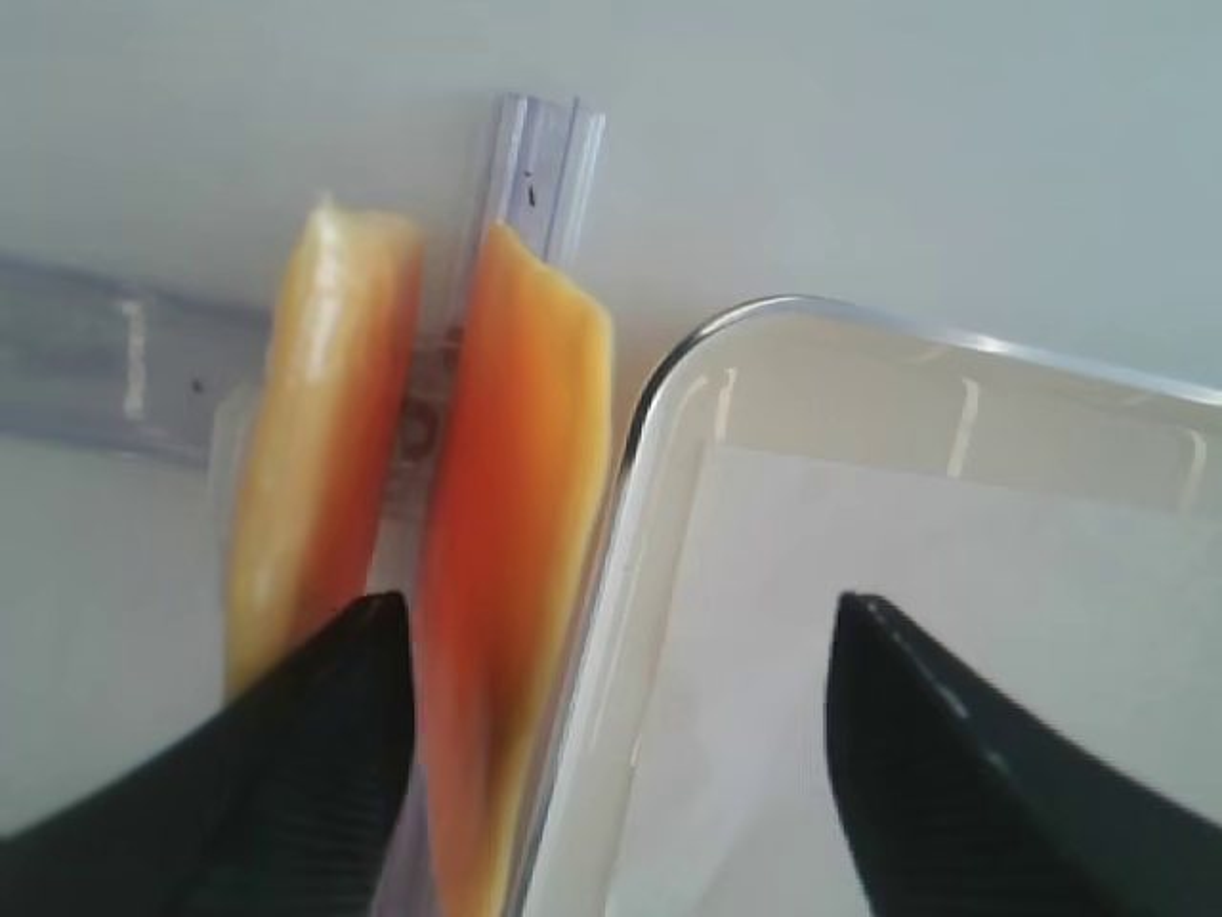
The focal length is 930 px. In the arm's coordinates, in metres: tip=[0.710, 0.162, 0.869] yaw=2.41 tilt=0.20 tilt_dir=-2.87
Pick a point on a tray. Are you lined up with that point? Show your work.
Tray: pixel (659, 421)
Where the gripper would land: (573, 471)
Gap right in the image ≈ 0.018 m
Gap up in the image ≈ 0.012 m
Image right, in the arm's axes = (cos(yaw), sin(yaw)) = (cos(2.41), sin(2.41)) = (-0.744, 0.668)
Image up, in the arm's axes = (-sin(yaw), cos(yaw)) = (-0.668, -0.744)
Move = gap right · image right + gap up · image up = 0.018 · (-0.744, 0.668) + 0.012 · (-0.668, -0.744) = (-0.021, 0.003) m
New position = tip + move = (0.710, 0.162) + (-0.021, 0.003) = (0.689, 0.165) m
Length of the move = √((-0.021)² + 0.003²) = 0.021 m
Lined up (within 0.02 m)? 0.021 ≥ 0.02, so no
